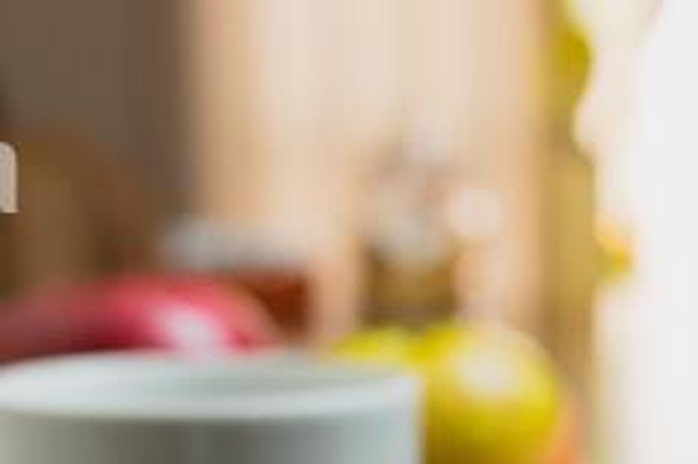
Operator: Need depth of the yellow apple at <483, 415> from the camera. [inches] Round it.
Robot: 30 inches
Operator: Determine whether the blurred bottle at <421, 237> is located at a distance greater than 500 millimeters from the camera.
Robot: yes
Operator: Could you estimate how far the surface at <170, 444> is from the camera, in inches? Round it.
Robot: 25 inches
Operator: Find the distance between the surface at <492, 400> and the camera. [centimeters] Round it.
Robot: 77 centimeters
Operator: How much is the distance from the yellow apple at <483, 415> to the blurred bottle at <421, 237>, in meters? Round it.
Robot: 0.40 meters
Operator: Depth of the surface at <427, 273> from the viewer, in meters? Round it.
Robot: 1.14 meters
